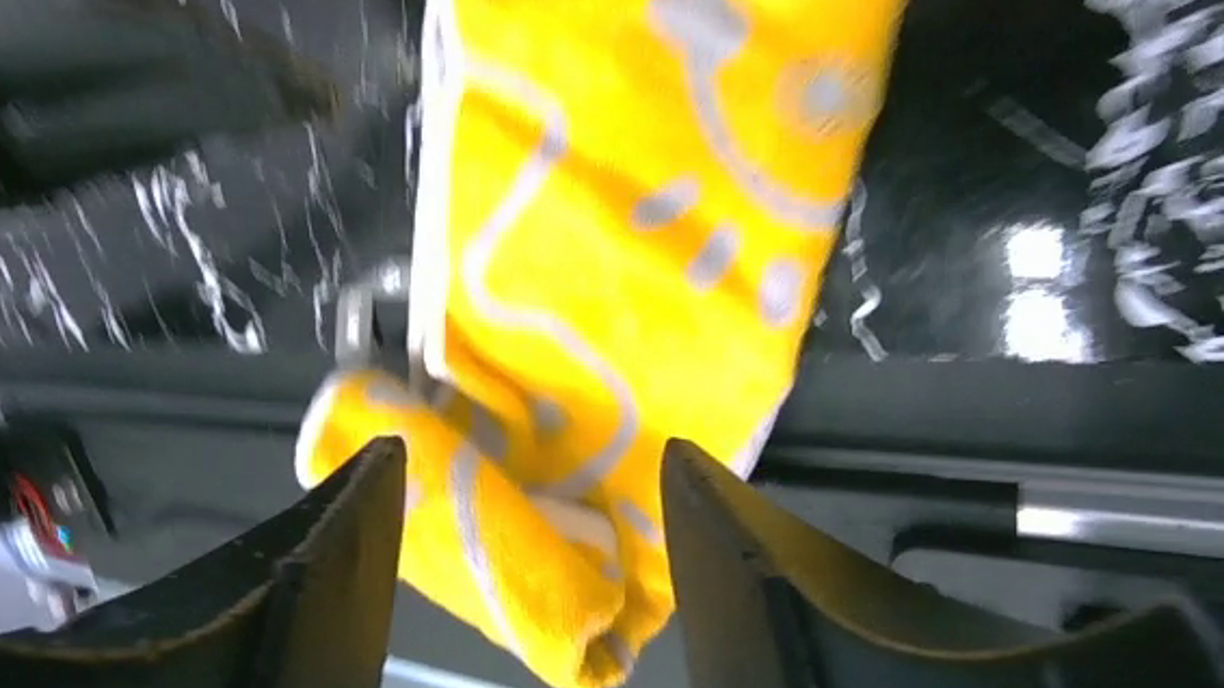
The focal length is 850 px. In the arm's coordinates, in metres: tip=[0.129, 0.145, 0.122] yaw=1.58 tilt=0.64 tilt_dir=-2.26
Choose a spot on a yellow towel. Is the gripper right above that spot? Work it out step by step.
Yellow towel: pixel (664, 9)
Spot straight below the gripper: (719, 266)
Offset right in the image ≈ -0.019 m
Offset up in the image ≈ 0.064 m
Image right, in the arm's axes = (cos(yaw), sin(yaw)) = (cos(1.58), sin(1.58)) = (-0.009, 1.000)
Image up, in the arm's axes = (-sin(yaw), cos(yaw)) = (-1.000, -0.009)
Move = offset right × image right + offset up × image up = -0.019 × (-0.009, 1.000) + 0.064 × (-1.000, -0.009) = (-0.064, -0.020) m
New position = tip + move = (0.129, 0.145) + (-0.064, -0.020) = (0.065, 0.125) m
Length of the move = √((-0.064)² + (-0.020)²) = 0.067 m
Lined up (within 0.02 m)? 0.067 ≥ 0.02, so no
